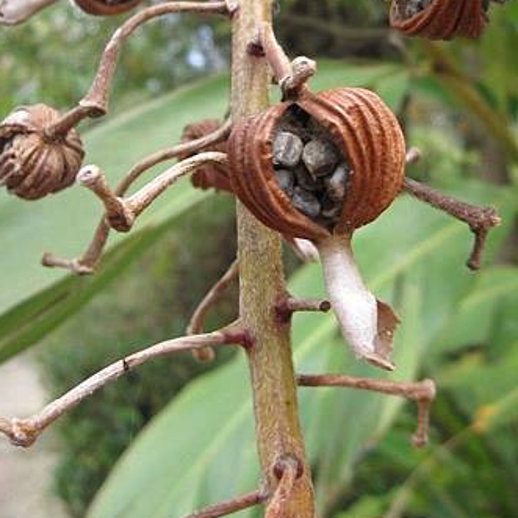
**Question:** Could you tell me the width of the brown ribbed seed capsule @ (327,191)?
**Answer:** Roughly 0.7 in.

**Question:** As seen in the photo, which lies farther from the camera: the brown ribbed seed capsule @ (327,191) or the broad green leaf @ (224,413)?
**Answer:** My answer is the broad green leaf.

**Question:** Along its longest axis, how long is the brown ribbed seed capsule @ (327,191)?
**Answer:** 1.3 in, roughly.

